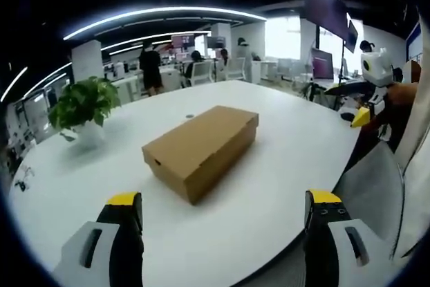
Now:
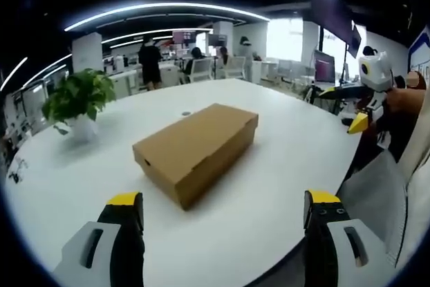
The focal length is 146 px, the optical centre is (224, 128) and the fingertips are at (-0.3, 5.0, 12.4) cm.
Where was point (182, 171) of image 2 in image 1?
[190, 167]
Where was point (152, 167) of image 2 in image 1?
[162, 165]
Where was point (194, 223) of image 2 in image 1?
[201, 217]
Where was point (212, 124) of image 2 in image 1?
[216, 124]
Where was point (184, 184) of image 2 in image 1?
[192, 179]
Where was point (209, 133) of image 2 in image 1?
[213, 133]
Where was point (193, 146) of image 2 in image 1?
[199, 145]
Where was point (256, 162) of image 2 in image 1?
[259, 159]
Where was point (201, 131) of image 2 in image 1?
[206, 131]
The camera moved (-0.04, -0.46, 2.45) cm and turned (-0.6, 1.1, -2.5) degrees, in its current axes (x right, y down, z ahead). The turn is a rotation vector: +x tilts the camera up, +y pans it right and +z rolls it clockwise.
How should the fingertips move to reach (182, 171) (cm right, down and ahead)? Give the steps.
Same point in image 1: (190, 167)
Lens distortion: small
With the camera's turn undone = (190, 167) rotated by (0.6, -1.1, 2.5) degrees = (185, 164)
Parallax in y = 164 - 171 = -7 px, too small to triangulate
Depth ≈ 22.1 cm
Right of the camera ≈ -6.6 cm
Down from the camera ≈ 6.8 cm
From the fingertips = (right, down, depth) - fingertips = (-6.6, 6.8, 22.1) - (-0.3, 5.0, 12.4) = (-6.3, 1.8, 9.7) cm
Is that point where the fingertips would close? no
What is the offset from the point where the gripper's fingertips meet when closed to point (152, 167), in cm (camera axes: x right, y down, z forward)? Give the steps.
Same point in image 1: (162, 165)
Lens distortion: too large to triangulate
Depth ≈ 22.9 cm
Right of the camera ≈ -12.6 cm
Down from the camera ≈ 6.7 cm
From the fingertips = (right, down, depth) - fingertips = (-12.6, 6.7, 22.9) - (-0.3, 5.0, 12.4) = (-12.3, 1.7, 10.5) cm
Is that point where the fingertips would close? no
